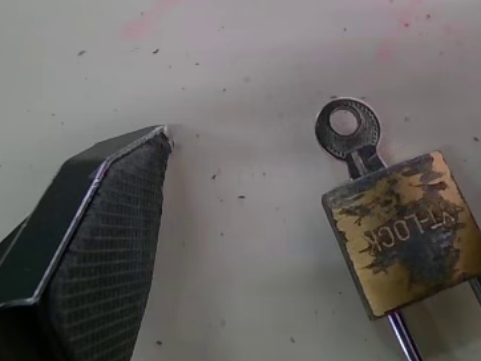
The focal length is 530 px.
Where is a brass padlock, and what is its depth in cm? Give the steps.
Location: (407, 231)
Endpoints: (353, 274), (475, 223)
Apparent span = √((475 − 353)² + (274 − 223)²) = 132 px
True span ≈ 2.3 cm
Depth = focal length × true span ÷ apparent span = 530 × 2.3 ÷ 132 = 9.2 cm
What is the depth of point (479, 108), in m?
0.12
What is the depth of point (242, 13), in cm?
12.1
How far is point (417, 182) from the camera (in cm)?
9.1
